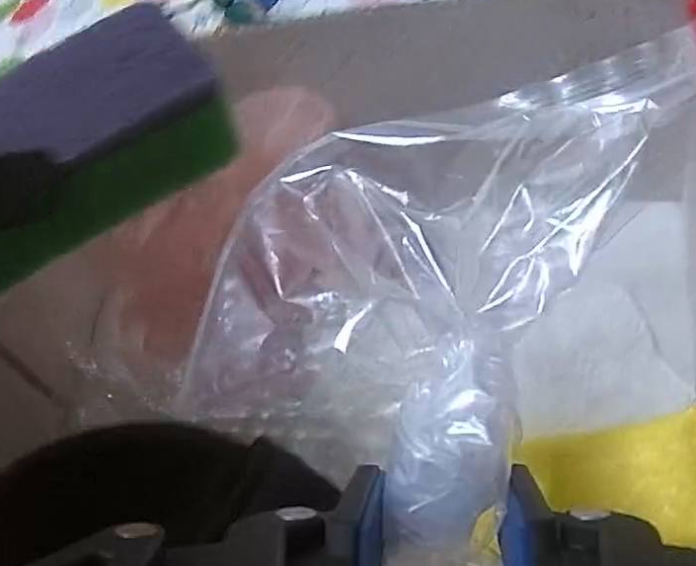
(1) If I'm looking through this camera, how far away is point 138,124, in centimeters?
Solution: Approximately 18.4 centimeters.
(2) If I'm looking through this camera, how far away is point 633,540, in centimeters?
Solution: Approximately 8.6 centimeters.
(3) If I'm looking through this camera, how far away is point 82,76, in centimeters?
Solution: Approximately 20.0 centimeters.
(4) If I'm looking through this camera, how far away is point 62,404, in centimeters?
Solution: Approximately 31.5 centimeters.
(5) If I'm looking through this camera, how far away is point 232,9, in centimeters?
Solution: Approximately 41.7 centimeters.
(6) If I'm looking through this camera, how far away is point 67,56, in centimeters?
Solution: Approximately 20.9 centimeters.
